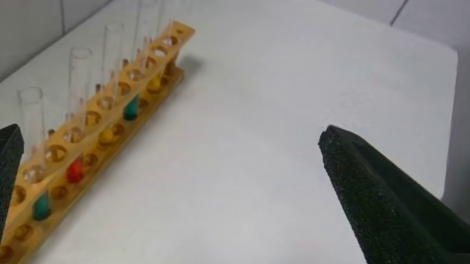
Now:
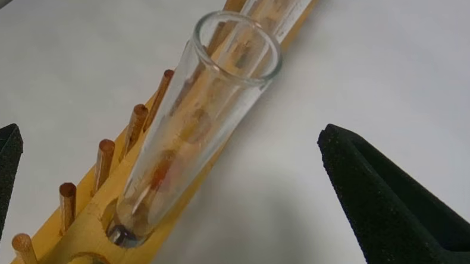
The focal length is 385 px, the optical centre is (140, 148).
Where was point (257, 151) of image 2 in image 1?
[139, 157]
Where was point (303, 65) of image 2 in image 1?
[177, 106]
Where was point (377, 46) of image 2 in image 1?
[230, 91]
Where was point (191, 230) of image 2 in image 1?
[93, 199]
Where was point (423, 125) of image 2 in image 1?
[251, 137]
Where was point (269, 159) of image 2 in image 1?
[146, 160]
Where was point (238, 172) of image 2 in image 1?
[126, 168]
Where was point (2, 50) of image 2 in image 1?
out of view
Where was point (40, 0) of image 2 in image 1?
[16, 80]
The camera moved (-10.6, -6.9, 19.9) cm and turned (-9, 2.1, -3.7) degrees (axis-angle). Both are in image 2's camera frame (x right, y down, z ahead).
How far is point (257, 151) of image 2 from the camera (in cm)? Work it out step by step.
Same point in image 1: (139, 157)
Lens distortion: small
Corrected for the turn = (139, 157) rotated by (9, -2.1, 3.7) degrees = (126, 96)
Shift in x = 126 − 257 = -131 px
Pixels from centre = 126 − 140 = -14 px
Depth = (focal length × move right − pixels from centre × move ahead) / shift = (385 × (-10.6) − (-14) × 19.9) / (-131) = (-4081 − (-278.6)) / (-131) = -3802.4 / (-131) = 29.0 cm
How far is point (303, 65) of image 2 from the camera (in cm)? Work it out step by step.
Same point in image 1: (177, 106)
Lens distortion: small
Corrected for the turn = (177, 106) rotated by (9, -2.1, 3.7) degrees = (168, 46)
Shift in x = 168 − 303 = -135 px
Pixels from centre = 168 − 140 = 28 px
Depth = (focal length × move right − pixels from centre × move ahead) / shift = (385 × (-10.6) − 28 × 19.9) / (-135) = (-4081 − 557.2) / (-135) = -4638.2 / (-135) = 34.4 cm
